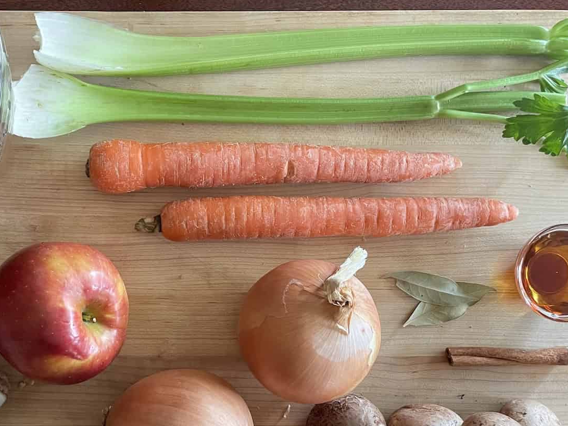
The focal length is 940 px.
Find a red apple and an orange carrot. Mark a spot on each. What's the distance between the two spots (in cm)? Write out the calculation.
Red apple: at (58, 312), depth ≈ 49.7 cm
Orange carrot: at (321, 215), depth ≈ 56.3 cm
Offset in the image plane ≈ 15.8 cm
Depth offset = 56.3 - 49.7 = 6.6 cm
Distance = √(offset in the image plane² + depth offset²) = √(15.8² + 6.6²) = 17.1 cm
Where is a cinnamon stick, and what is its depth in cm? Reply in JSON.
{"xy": [505, 356], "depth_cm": 56.0}
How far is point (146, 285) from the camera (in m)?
0.558
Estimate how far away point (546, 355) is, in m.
0.560
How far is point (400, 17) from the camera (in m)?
0.568
